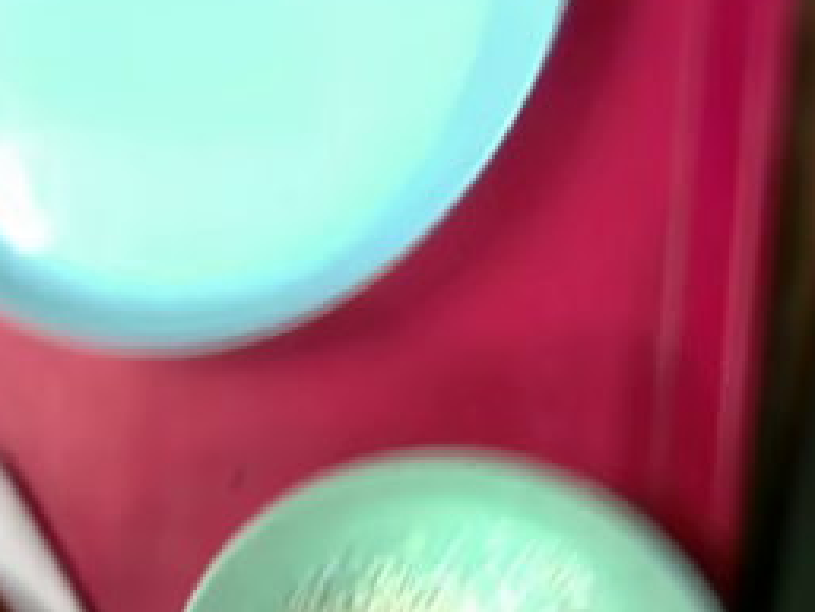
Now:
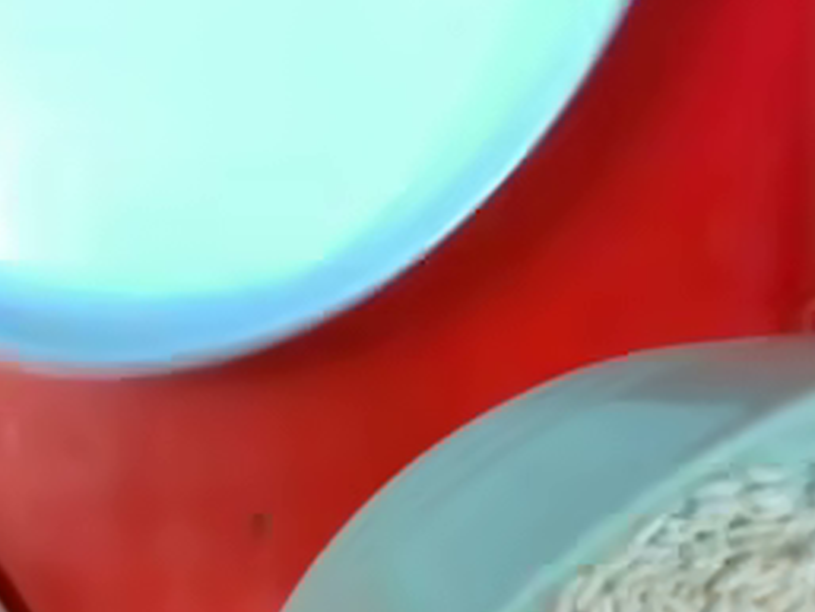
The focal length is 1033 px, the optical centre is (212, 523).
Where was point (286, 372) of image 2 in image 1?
[269, 364]
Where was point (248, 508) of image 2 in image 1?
[233, 466]
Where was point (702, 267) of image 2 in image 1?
[583, 307]
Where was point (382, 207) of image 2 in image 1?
[347, 244]
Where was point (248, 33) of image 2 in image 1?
[259, 107]
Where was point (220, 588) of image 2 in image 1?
[206, 526]
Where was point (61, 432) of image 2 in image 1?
[95, 397]
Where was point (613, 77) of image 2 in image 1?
[526, 161]
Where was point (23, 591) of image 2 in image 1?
[55, 519]
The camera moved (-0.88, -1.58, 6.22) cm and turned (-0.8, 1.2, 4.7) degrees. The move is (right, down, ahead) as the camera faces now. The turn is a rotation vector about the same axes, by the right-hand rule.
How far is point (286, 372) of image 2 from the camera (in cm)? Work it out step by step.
In image 1: (269, 364)
Lens distortion: small
Without the rotation = (269, 364) rotated by (0.8, -1.2, -4.7) degrees = (234, 346)
Disparity in x = 234 - 286 = -52 px
Pixels from centre = 234 - 212 = 22 px
Depth = (focal length × move right - pixels from centre × move ahead) / disparity = (1033 × (-0.88) - 22 × 6.22) / (-52) = (-909.04 - 136.84) / (-52) = -1045.88 / (-52) = 20.1 cm
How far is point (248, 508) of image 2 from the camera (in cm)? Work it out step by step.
In image 1: (233, 466)
Lens distortion: small
Without the rotation = (233, 466) rotated by (0.8, -1.2, -4.7) degrees = (206, 451)
Disparity in y = 451 - 508 = -57 px
Pixels from centre = 451 - 523 = -72 px
Depth = (focal length × move down - pixels from centre × move ahead) / disparity = (1033 × (-1.58) - (-72) × 6.22) / (-57) = (-1632.14 - (-447.84)) / (-57) = -1184.3 / (-57) = 20.8 cm
